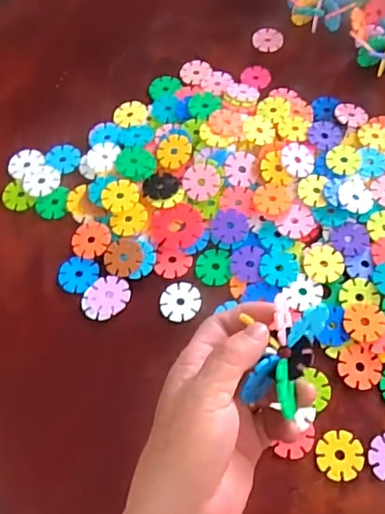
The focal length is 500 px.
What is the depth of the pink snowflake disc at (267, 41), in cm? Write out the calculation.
Endpoints: (251, 40), (283, 40)
Actual size ≈ 3.5 cm
Size in the image = 283 - 251 = 32 px
Distance = focal length * actual size / size in the image = 500 * 3.5 / 32 = 54.7 cm
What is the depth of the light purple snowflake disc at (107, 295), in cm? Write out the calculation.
Endpoints: (82, 296), (130, 296)
Actual size ≈ 3.8 cm
Size in the image = 130 - 82 = 48 px
Distance = focal length * actual size / size in the image = 500 * 3.8 / 48 = 39.6 cm
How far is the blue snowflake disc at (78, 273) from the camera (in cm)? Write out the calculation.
Endpoints: (57, 276), (99, 276)
Actual size ≈ 3.5 cm
Size in the image = 99 - 57 = 42 px
Distance = focal length * actual size / size in the image = 500 * 3.5 / 42 = 41.7 cm
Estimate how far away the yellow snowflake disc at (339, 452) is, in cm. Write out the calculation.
Endpoints: (339, 430), (339, 482)
Actual size ≈ 3.5 cm
Size in the image = 482 - 430 = 52 px
Distance = focal length * actual size / size in the image = 500 * 3.5 / 52 = 33.7 cm
